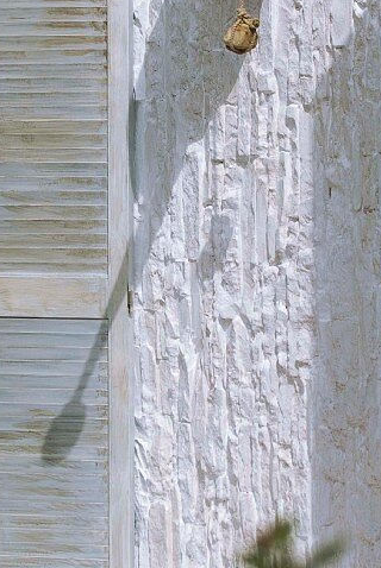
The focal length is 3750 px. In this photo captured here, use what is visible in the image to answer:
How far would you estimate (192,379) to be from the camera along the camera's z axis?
8.95 metres

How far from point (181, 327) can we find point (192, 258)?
6.8 inches

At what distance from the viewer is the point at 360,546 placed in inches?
330

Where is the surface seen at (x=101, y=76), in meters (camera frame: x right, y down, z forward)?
(-0.21, -0.50, 9.07)

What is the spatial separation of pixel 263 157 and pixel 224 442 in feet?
2.28

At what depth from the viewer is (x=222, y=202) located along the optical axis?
347 inches

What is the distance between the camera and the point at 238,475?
346 inches

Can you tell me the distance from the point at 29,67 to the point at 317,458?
135 centimetres

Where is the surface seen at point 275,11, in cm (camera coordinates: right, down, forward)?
(20, -63, 867)

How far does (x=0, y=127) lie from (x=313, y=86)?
110 centimetres

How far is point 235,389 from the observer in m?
8.81

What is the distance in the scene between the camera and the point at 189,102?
8931 mm

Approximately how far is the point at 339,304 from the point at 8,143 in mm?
1234

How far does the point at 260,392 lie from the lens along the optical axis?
8720mm

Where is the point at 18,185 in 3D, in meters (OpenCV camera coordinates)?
(-0.43, -0.24, 9.29)

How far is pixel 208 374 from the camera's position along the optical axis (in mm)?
8899

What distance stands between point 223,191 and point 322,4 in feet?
1.86

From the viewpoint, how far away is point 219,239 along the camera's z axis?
29.0 feet
